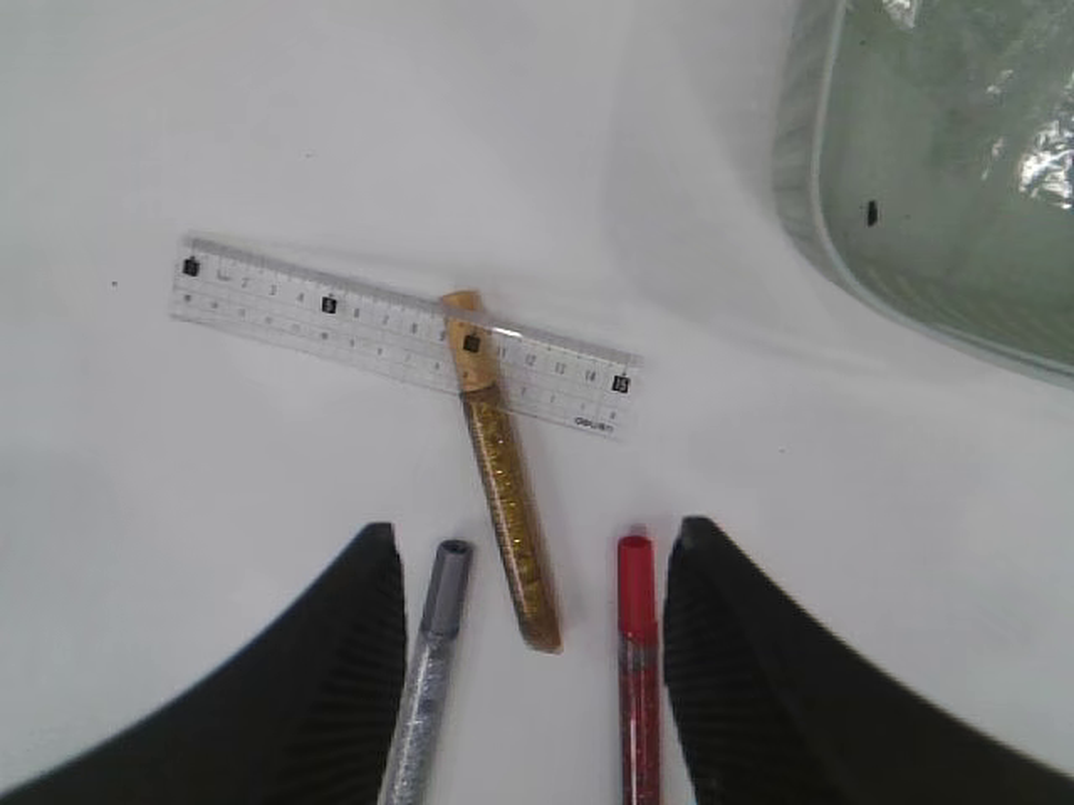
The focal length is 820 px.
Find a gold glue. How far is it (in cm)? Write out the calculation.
Pixel: (505, 487)
Edge pixels: (459, 293), (547, 651)
Span in the image = √((547 − 459)² + (651 − 293)²) = 369 px
Physical span ≈ 12.6 cm
Distance = focal length × physical span ÷ span in the image = 820 × 12.6 ÷ 369 = 28.0 cm
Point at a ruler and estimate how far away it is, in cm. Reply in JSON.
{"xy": [405, 336], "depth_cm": 27.8}
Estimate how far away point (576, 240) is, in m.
0.272
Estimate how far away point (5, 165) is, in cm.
28.0
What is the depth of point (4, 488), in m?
0.304
